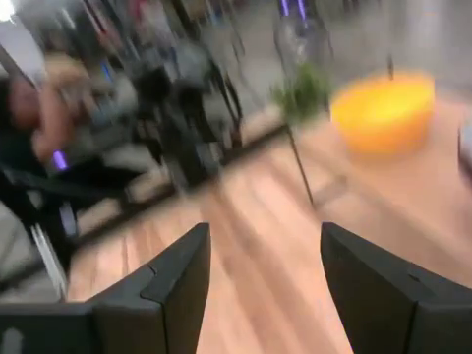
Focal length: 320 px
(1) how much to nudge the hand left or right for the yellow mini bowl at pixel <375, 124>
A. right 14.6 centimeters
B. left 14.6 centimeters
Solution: A
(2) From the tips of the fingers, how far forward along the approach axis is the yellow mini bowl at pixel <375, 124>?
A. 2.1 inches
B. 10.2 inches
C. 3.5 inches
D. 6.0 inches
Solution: B
